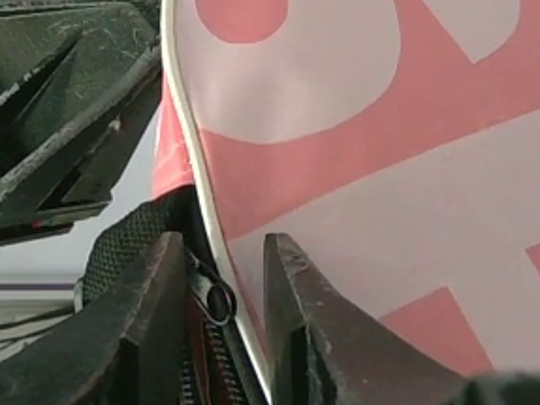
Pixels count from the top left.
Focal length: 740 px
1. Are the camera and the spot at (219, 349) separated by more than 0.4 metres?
nope
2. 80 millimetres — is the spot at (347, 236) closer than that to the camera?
nope
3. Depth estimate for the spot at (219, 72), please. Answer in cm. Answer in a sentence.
The estimated depth of the spot at (219, 72) from the camera is 16.8 centimetres.
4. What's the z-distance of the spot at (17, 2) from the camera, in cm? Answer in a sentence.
The spot at (17, 2) appears at a camera distance of 20.1 centimetres.
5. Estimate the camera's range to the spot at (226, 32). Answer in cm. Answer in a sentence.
The spot at (226, 32) sits 17.2 centimetres from the camera.
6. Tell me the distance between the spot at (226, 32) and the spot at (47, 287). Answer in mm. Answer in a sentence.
The straight-line distance between the spot at (226, 32) and the spot at (47, 287) is 634 millimetres.
